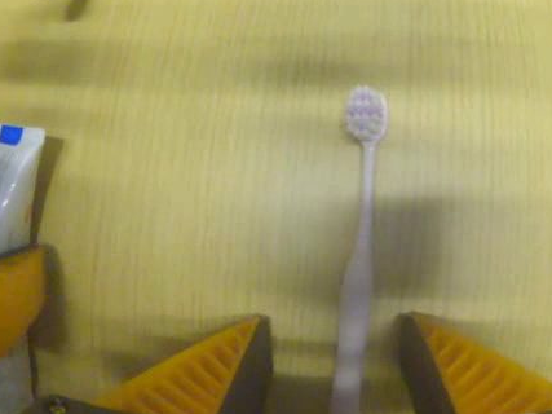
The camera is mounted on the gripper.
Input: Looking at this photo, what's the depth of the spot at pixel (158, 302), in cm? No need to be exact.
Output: Roughly 16cm.
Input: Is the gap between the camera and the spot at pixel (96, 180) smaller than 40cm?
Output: yes
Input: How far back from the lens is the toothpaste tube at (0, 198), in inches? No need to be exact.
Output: I'd say 6in.
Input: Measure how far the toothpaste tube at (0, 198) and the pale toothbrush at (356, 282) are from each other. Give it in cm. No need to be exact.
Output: It comes to 14cm.
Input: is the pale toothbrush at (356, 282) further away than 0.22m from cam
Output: no
